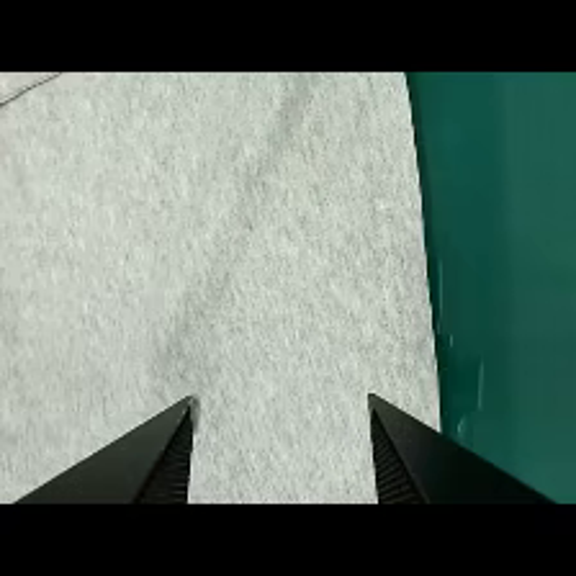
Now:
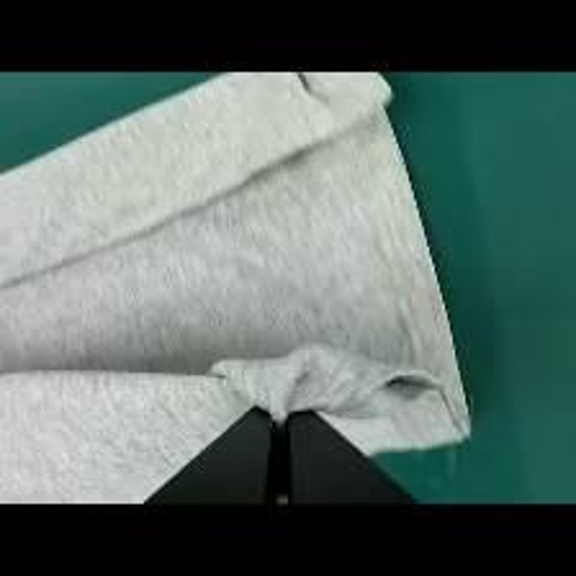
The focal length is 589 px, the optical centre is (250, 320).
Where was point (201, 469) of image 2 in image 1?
on the gripper
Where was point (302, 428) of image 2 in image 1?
on the gripper
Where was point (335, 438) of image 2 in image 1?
on the gripper
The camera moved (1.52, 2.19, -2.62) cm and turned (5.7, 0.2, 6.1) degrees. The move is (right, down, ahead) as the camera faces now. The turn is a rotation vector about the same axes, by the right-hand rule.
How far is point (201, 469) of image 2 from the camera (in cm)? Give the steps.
In image 1: it moves with the camera, so can't triangulate
Estimated depth ≈ 11.7 cm
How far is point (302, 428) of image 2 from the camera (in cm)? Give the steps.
In image 1: it moves with the camera, so can't triangulate
Estimated depth ≈ 14.4 cm
